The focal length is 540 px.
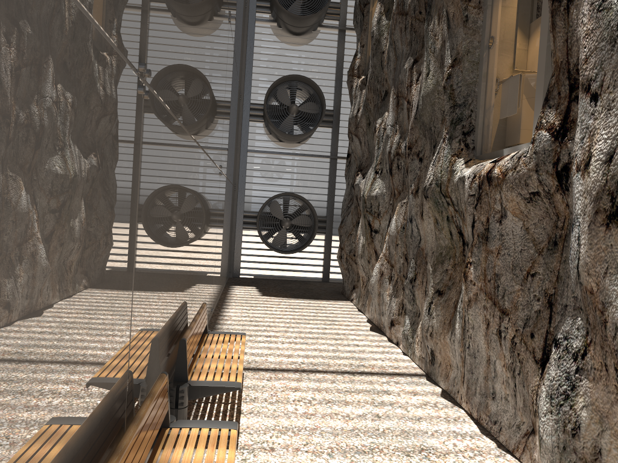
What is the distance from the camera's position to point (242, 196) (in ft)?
49.5

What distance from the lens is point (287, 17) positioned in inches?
549

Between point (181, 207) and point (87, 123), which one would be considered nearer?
point (87, 123)

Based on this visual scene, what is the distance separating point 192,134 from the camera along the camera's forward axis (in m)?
5.04

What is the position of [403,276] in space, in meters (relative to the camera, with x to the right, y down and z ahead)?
(1.45, 0.69, 8.21)

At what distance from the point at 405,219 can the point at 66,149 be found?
6686 mm

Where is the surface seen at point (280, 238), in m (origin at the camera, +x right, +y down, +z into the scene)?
(-0.77, 0.19, 14.40)

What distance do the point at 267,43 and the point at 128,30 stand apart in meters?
13.4

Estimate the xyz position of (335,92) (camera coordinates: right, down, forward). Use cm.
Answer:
(75, -396, 1523)

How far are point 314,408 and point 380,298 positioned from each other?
3.90 m

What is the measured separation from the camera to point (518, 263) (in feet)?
14.7

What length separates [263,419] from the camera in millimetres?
4822

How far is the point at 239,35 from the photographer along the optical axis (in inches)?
489

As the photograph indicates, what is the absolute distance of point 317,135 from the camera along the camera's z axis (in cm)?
1536

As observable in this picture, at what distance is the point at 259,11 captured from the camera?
49.1 feet

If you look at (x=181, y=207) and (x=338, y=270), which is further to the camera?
(x=338, y=270)

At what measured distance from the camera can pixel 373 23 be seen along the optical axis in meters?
10.6

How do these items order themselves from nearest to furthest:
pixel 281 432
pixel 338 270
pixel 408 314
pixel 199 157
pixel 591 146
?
pixel 591 146 → pixel 281 432 → pixel 199 157 → pixel 408 314 → pixel 338 270

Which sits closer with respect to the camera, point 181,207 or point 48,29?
point 48,29

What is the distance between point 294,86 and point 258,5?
2517mm

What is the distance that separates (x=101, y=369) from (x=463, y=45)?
5181 mm

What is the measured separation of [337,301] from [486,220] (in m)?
7.35

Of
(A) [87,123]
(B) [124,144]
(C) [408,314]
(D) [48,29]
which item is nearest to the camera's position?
(D) [48,29]
